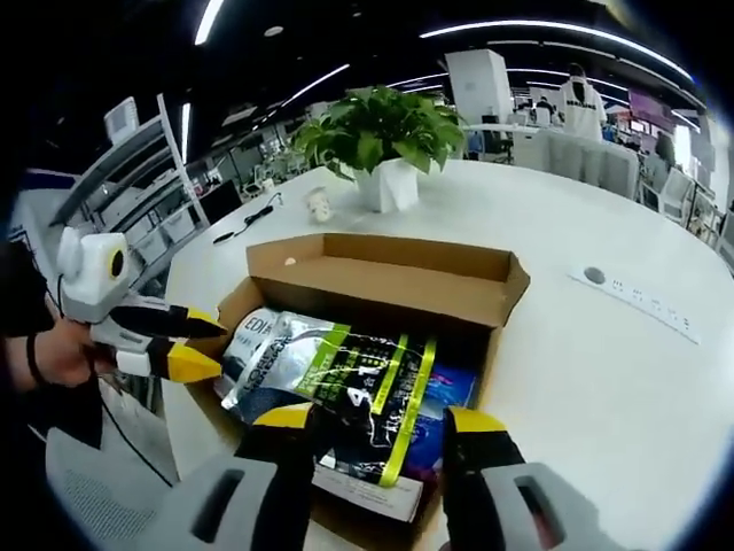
[INFO] estimated depth of the spot at <359, 457>: 0.13 meters
[INFO] the spot at <513, 115> camera depth: 2.94 meters
[INFO] lens-to-spot at <299, 167> distance: 4.37 meters
[INFO] range to the spot at <205, 340>: 0.23 meters
[INFO] depth reading for the spot at <463, 318>: 0.16 meters
[INFO] range to the spot at <524, 367>: 0.20 meters
